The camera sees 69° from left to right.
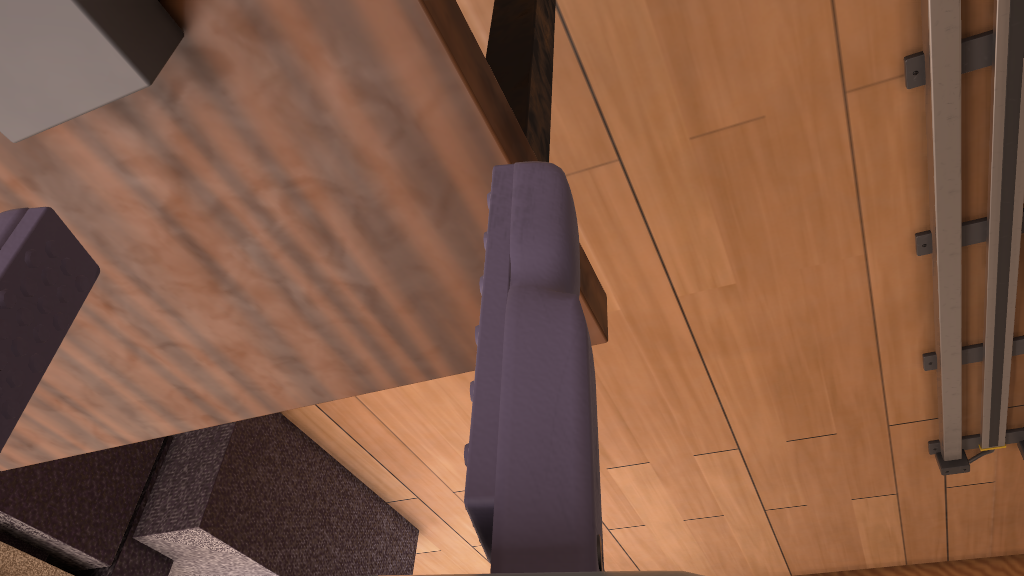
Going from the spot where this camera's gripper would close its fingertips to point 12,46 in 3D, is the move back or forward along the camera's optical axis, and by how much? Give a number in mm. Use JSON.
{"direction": "forward", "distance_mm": 204}

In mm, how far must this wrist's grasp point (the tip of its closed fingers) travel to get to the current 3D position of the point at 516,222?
17

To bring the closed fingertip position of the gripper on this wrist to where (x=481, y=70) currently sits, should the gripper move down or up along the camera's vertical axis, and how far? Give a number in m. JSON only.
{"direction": "up", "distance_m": 0.103}

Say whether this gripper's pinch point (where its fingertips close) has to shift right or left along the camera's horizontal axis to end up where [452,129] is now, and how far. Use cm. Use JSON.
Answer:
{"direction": "left", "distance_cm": 2.9}

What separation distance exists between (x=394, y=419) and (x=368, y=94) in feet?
5.918

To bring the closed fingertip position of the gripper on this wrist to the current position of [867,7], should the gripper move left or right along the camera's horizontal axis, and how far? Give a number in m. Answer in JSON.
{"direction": "right", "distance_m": 0.542}

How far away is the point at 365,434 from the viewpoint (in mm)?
2177

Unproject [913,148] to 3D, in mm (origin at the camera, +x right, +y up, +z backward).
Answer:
(709, 246, -1321)

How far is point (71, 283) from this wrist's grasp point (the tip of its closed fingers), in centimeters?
7.3

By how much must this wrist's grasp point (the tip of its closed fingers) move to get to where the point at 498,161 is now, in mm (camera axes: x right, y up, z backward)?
(-5, 56, -292)

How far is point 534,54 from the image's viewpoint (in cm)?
68.5

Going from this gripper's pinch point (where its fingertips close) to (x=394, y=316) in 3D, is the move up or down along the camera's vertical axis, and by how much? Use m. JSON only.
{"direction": "down", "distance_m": 0.033}

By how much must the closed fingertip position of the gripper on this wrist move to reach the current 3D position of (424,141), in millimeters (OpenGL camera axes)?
(-45, 66, -285)

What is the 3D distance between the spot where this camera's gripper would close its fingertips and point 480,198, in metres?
0.315

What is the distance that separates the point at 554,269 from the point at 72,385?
2.070 ft

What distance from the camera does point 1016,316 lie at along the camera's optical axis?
5.356 feet

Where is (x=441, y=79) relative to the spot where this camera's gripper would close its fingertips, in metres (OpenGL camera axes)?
(-0.033, 0.091, -0.255)

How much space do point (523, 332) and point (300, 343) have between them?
0.485 metres

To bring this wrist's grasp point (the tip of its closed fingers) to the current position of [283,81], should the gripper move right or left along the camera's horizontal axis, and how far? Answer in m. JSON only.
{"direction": "left", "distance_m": 0.114}

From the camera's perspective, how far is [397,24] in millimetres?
353
